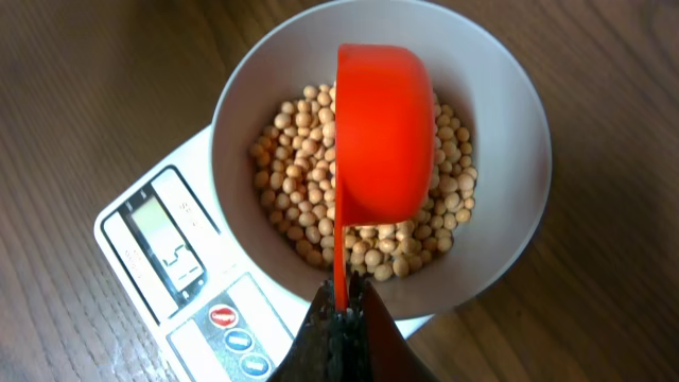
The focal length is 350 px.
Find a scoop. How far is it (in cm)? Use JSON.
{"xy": [385, 99], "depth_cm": 9.7}
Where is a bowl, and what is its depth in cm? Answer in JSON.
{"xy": [480, 79], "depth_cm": 13.9}
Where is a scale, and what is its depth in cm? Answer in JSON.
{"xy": [223, 317], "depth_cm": 17.5}
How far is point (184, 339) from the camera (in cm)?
17.6
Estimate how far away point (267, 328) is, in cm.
17.1
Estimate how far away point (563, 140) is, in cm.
20.6
